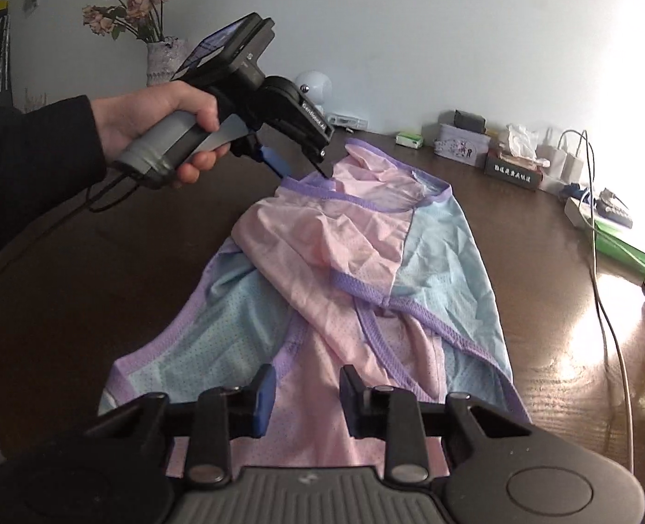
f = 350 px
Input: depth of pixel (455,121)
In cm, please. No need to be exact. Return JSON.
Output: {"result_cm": 60}
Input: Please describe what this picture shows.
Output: A hand holds a gripper device over a garment lying on a table, with various small items and a vase of flowers in the background.
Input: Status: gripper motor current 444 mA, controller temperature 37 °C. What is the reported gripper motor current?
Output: The reported gripper motor current is 444 mA.
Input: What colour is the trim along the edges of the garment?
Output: Purple
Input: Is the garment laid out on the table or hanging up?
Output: The garment is laid out on the table.
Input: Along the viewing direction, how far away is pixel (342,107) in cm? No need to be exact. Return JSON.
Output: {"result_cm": 75}
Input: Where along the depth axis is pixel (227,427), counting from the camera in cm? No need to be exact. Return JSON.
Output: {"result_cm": 7}
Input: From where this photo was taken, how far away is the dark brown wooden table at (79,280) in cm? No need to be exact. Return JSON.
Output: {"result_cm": 24}
